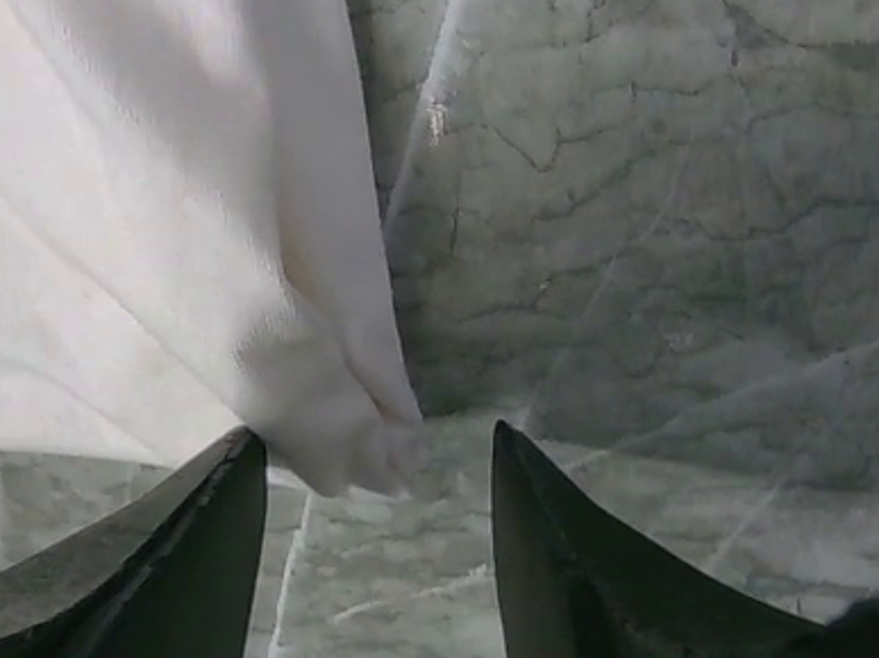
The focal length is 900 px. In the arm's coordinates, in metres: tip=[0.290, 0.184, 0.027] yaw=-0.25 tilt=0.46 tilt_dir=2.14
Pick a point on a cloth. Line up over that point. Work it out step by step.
Cloth: at (17, 173)
Spot straight below the gripper: (392, 421)
Error right in the picture: about -0.062 m
Error up in the picture: about 0.041 m
Picture right, in the arm's axes = (cos(yaw), sin(yaw)) = (cos(-0.25), sin(-0.25)) = (0.969, -0.247)
Picture up, in the arm's axes = (-sin(yaw), cos(yaw)) = (0.247, 0.969)
Move = error right * picture right + error up * picture up = -0.062 * (0.969, -0.247) + 0.041 * (0.247, 0.969) = (-0.050, 0.055) m
New position = tip + move = (0.290, 0.184) + (-0.050, 0.055) = (0.240, 0.239) m
Distance to move = sqrt((-0.050)^2 + 0.055^2) = 0.074 m
Lined up before moving (within 0.02 m)? 0.074 >= 0.02, so no
